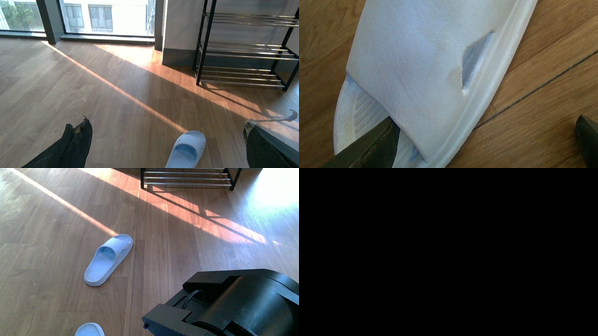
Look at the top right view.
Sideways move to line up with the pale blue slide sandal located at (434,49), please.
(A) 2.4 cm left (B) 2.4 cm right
A
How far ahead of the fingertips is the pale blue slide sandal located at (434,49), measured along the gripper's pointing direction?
1.0 cm
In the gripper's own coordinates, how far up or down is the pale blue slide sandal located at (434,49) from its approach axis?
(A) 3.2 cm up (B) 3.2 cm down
A
